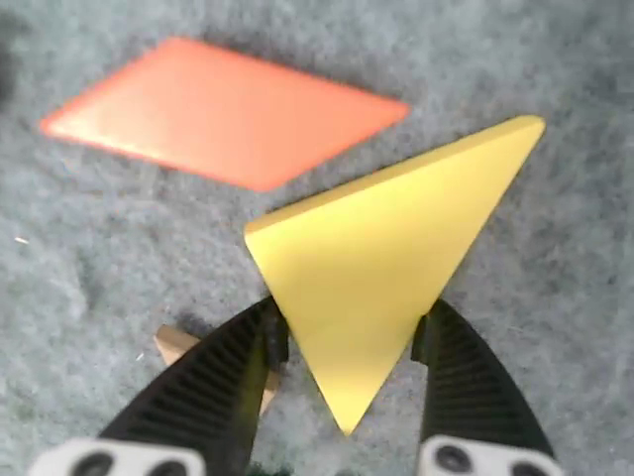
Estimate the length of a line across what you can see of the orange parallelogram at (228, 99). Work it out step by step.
Actual size ≈ 2.6 cm
Opposite edges: (208, 176), (240, 55)
Apparent size = √((240 − 208)² + (176 − 55)²) = 125 px
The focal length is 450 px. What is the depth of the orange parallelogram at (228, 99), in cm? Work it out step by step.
Depth = focal length × actual size ÷ apparent size = 450 × 2.6 ÷ 125 = 9.4 cm
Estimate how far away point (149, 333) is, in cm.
12.6
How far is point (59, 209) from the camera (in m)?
0.112
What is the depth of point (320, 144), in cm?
9.6
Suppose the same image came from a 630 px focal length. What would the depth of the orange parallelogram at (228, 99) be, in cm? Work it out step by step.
Depth = focal length × actual size ÷ apparent size = 630 × 2.6 ÷ 125 = 13.1 cm
